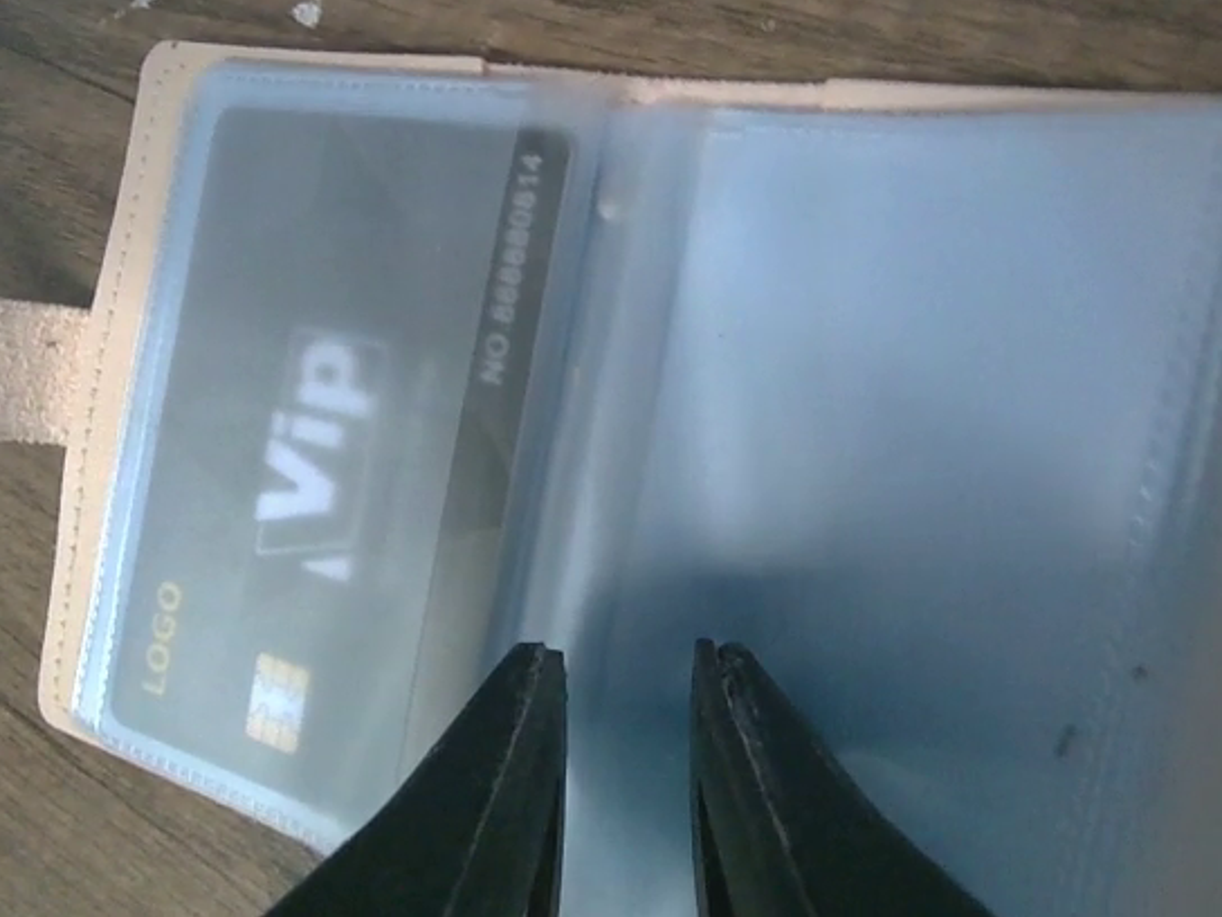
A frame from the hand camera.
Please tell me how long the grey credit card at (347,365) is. About 8.9 centimetres
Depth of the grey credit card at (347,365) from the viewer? About 11.3 centimetres
